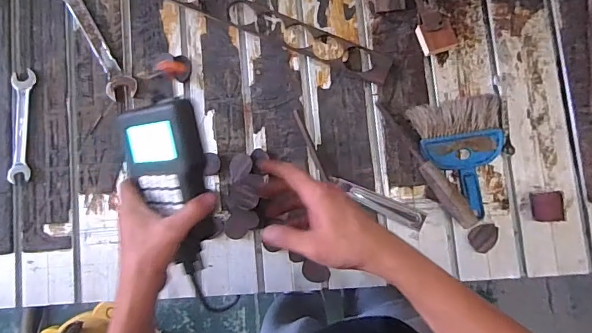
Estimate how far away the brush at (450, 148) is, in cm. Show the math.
Edges: (480, 94), (480, 219)
Physical size across the view ≈ 19.5 cm
Apparent size = 219 - 94 = 125 px
Focal length ≈ 430 px
Depth = focal length × physical size / apparent size = 430 × 19.5 / 125 = 67.1 cm
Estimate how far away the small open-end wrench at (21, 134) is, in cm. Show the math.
Edges: (27, 68), (22, 180)
Physical size across the view ≈ 18.9 cm
Apparent size = √((27 - 22)² + (180 - 68)²) = 112 px
Depth = focal length × physical size / apparent size = 430 × 18.9 / 112 = 72.6 cm
